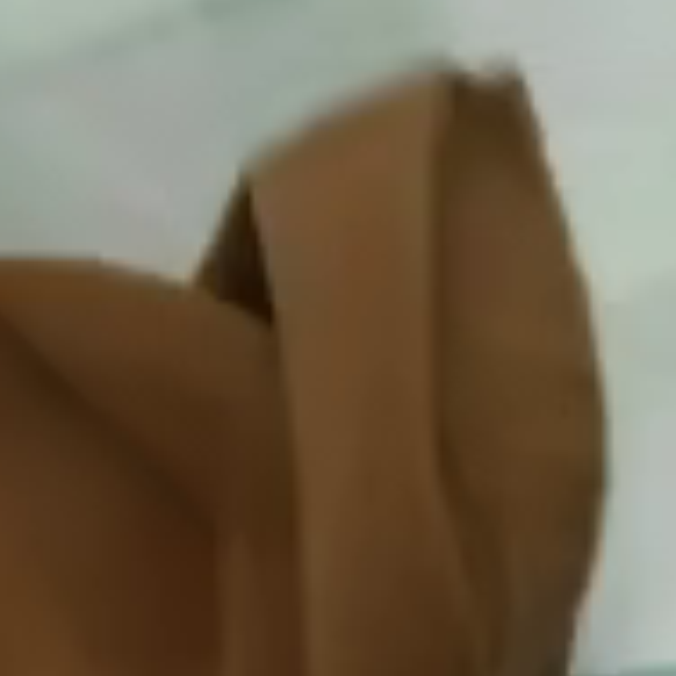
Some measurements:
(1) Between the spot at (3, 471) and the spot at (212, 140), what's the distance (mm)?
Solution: 65
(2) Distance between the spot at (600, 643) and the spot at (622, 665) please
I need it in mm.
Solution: 5
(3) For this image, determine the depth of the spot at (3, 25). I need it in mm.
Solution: 294
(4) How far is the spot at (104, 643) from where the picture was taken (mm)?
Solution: 263
